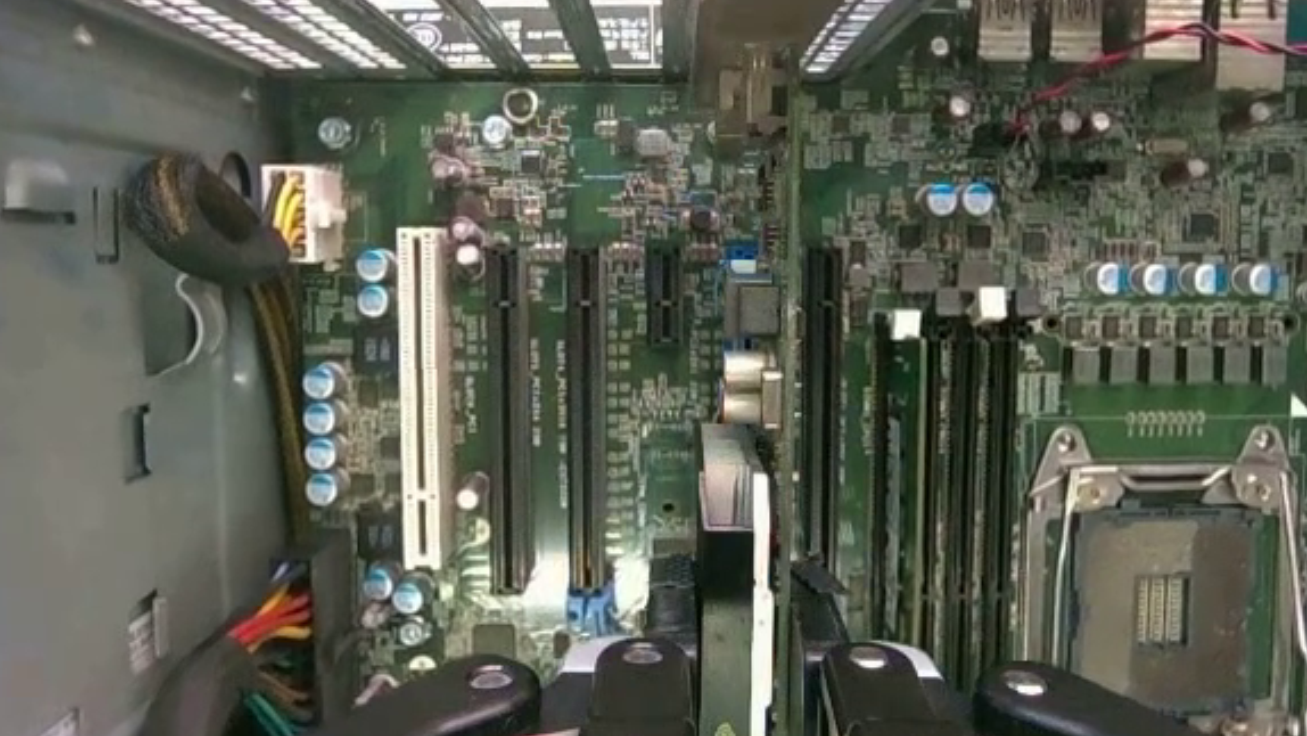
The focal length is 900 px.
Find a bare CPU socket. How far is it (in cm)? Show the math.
Location: (1155, 579)
Opposite edges: (1025, 585), (1303, 585)
Apparent size = 1303 − 1025 = 278 px
Physical size ≈ 7.4 cm
Depth = focal length × physical size ÷ apparent size = 900 × 7.4 ÷ 278 = 24.0 cm
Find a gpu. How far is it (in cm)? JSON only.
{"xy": [736, 593], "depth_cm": 12.8}
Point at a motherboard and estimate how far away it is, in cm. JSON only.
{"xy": [652, 203], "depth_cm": 23.4}
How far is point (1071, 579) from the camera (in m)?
0.242
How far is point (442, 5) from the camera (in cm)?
16.5
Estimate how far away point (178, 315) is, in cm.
18.9
